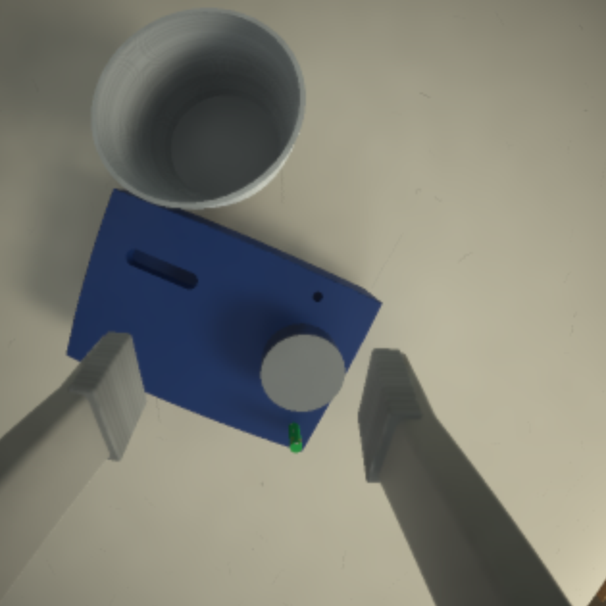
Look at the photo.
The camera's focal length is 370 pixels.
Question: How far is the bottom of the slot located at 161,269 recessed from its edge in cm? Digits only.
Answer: 0.9

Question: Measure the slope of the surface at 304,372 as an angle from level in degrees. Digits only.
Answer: 0

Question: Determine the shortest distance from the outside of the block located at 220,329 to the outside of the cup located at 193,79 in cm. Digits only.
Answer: 0.6

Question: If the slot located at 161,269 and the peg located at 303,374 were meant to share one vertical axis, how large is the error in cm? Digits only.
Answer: 7.4

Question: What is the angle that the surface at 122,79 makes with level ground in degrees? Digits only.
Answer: 89

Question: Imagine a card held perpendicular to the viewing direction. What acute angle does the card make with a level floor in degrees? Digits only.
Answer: 14

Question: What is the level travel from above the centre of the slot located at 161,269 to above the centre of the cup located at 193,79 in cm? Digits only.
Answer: 6.2

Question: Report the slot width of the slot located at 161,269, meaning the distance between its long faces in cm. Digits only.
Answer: 0.8

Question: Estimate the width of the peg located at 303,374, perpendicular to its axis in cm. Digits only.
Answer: 3.5

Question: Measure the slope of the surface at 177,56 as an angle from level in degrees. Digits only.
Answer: 88

